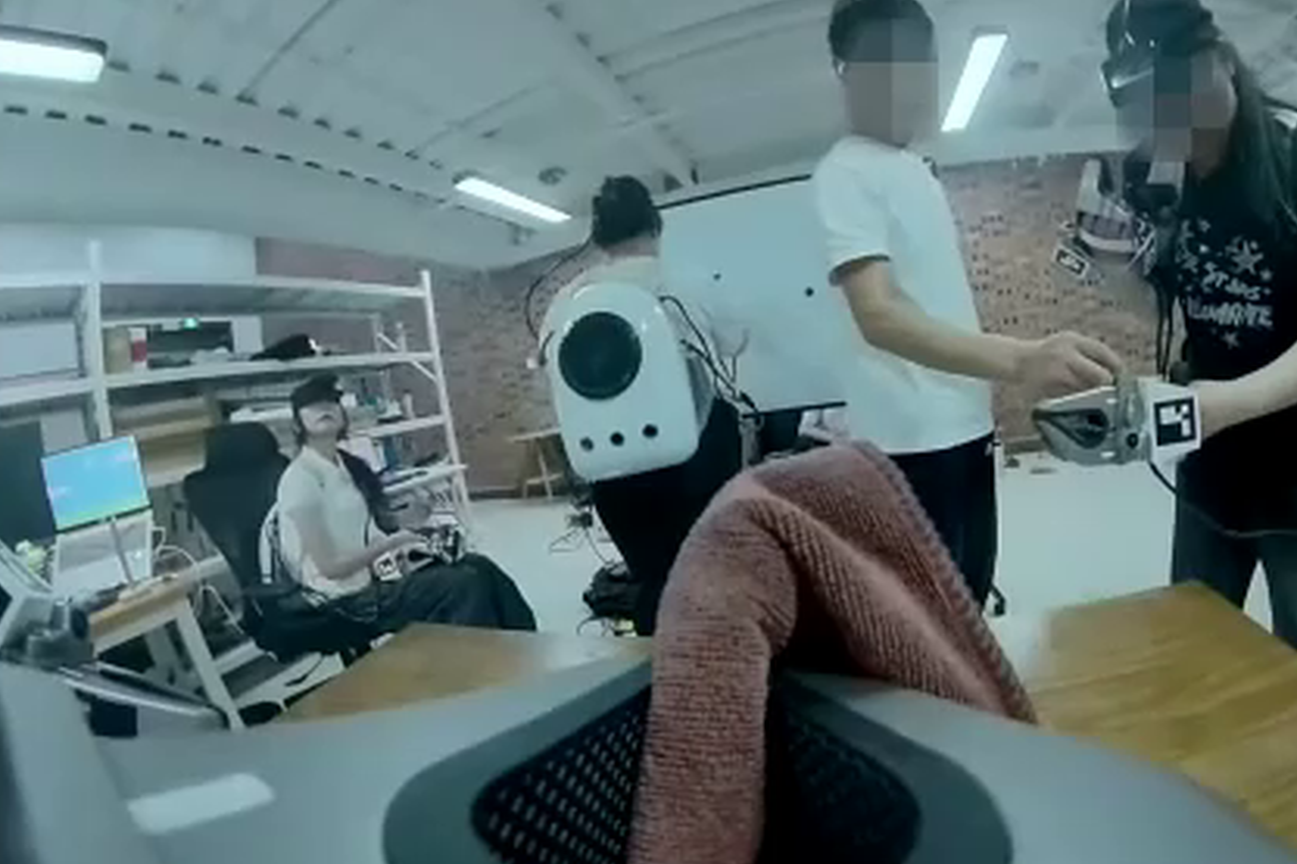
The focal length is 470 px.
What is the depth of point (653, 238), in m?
1.284
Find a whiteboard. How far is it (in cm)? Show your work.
Location: (746, 251)
Edges: (726, 191), (790, 406)
Apparent size = sqrt((790 - 726)^2 + (406 - 191)^2) = 224 px
True size: about 89.5 cm
Distance from the camera = focal length * true size / apparent size = 470 * 89.5 / 224 = 187.8 cm
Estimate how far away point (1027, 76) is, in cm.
212.9
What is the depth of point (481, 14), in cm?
172.8
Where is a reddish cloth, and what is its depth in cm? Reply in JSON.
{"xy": [815, 563], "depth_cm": 9.3}
